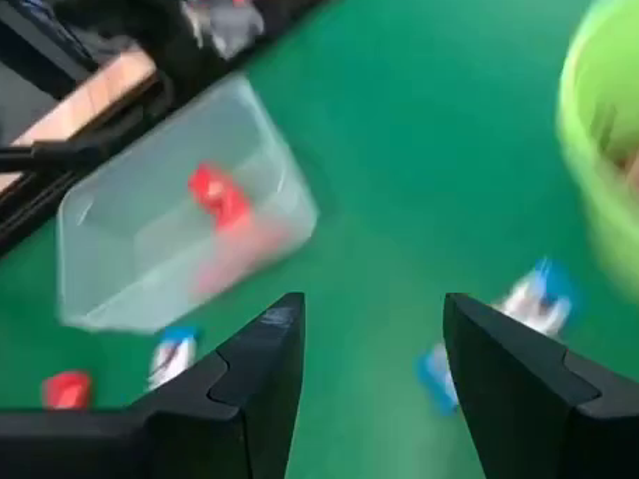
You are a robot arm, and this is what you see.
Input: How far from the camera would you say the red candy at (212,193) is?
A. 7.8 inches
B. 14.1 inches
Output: B
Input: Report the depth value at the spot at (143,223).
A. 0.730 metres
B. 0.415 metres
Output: B
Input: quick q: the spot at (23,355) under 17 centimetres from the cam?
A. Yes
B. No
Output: B
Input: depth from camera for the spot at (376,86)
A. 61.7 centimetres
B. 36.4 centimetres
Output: B
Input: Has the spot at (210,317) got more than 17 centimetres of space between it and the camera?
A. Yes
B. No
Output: A
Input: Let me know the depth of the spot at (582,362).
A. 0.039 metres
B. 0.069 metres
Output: B
